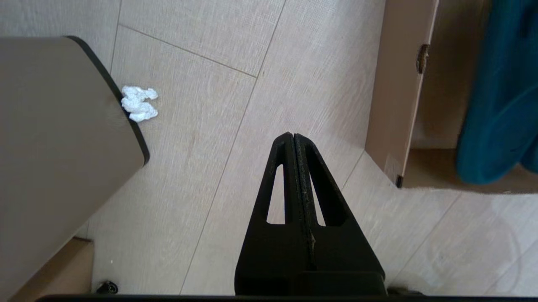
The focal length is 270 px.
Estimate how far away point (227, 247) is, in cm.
52.6
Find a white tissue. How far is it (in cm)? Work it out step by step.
Pixel: (141, 109)
Opposite edges: (139, 87), (139, 122)
Size in pixels = 122 - 87 = 35 px
Real size: about 5.2 cm
Distance = focal length * real size / size in pixels = 270 * 5.2 / 35 = 40.1 cm
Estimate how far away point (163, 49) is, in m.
0.386
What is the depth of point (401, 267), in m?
0.545
